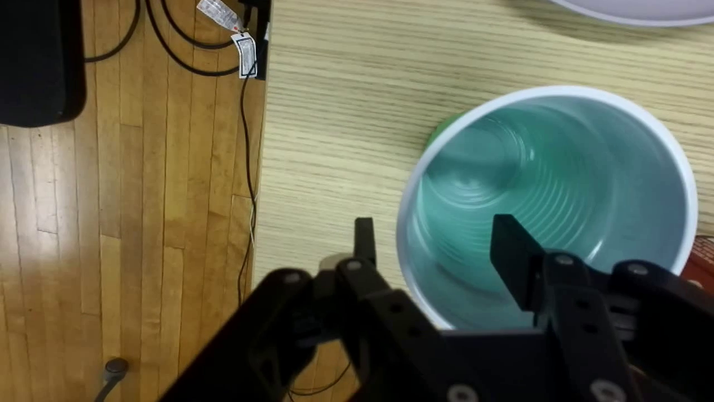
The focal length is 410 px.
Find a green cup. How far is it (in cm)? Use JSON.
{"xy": [568, 183], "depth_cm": 18.7}
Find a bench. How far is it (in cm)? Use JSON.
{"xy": [334, 100], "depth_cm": 23.8}
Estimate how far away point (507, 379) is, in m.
0.080
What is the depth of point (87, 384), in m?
1.259
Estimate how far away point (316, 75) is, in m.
0.235
